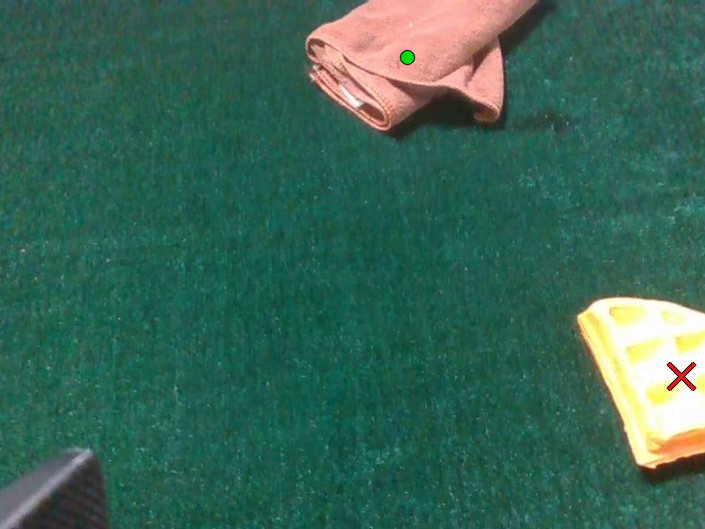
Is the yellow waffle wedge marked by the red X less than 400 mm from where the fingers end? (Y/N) Y
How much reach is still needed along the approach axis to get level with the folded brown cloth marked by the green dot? About 335 mm
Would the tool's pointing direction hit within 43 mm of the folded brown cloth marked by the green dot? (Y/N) N
